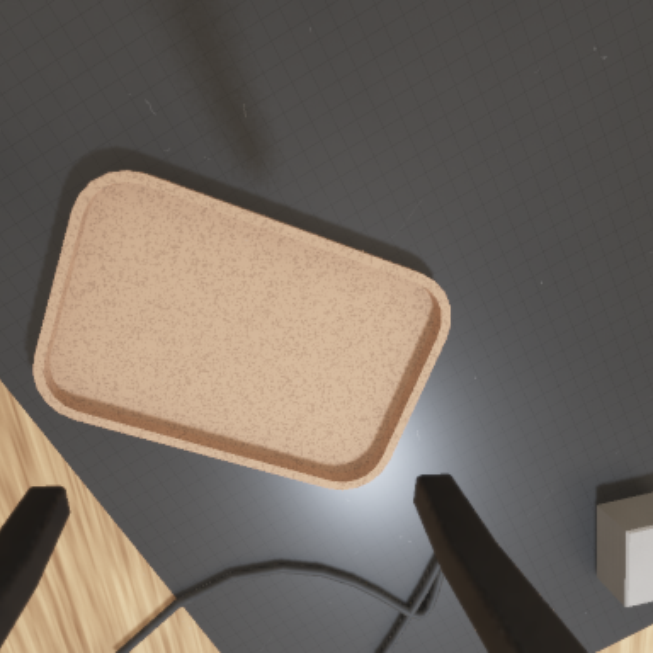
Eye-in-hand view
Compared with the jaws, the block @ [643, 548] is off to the right.
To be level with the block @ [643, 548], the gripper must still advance 3 inches.
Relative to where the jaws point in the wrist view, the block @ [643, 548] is 4 inches down.
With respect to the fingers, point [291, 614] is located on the right.
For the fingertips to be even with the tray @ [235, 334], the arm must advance 4 inches.
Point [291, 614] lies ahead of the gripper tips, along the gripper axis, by 3 inches.
